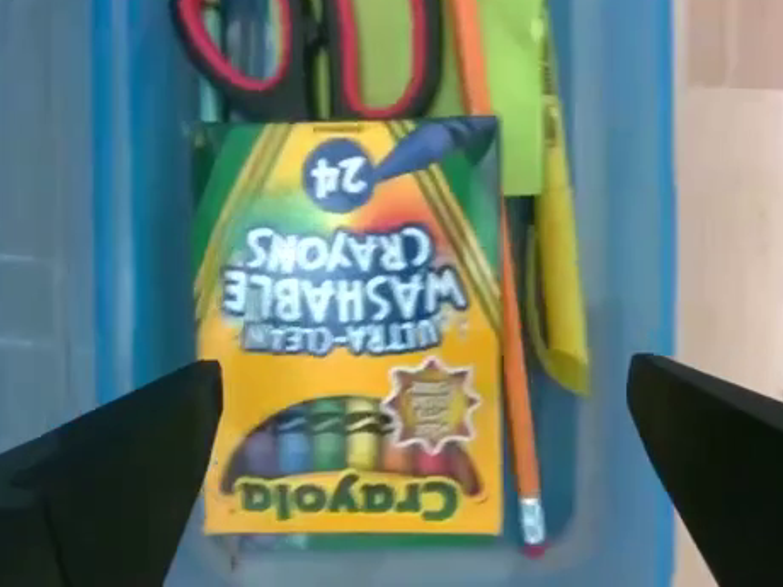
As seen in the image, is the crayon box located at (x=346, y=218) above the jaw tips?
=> Yes.
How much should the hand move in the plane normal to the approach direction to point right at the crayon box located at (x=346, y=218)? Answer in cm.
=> To center the crayon box located at (x=346, y=218) on the tool axis, the gripper moves 1.6 centimeters left and 2.8 centimeters up.
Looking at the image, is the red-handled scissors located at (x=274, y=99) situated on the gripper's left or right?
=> Left, that's it.
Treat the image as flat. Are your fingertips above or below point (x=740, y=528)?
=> The fingertips appear above point (x=740, y=528) in the image.
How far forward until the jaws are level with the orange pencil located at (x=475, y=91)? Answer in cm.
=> The orange pencil located at (x=475, y=91): 5.8 centimeters.
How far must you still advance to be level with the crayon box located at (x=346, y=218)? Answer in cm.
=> 2.3 centimeters or so.
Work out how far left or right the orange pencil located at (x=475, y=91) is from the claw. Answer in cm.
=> 1.7 centimeters right or so.
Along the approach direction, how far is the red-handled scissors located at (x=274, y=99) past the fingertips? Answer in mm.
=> 63 millimeters forward.
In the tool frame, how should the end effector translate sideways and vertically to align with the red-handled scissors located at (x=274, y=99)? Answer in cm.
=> It's 3.7 centimeters left and 5.2 centimeters up in the gripper's frame.
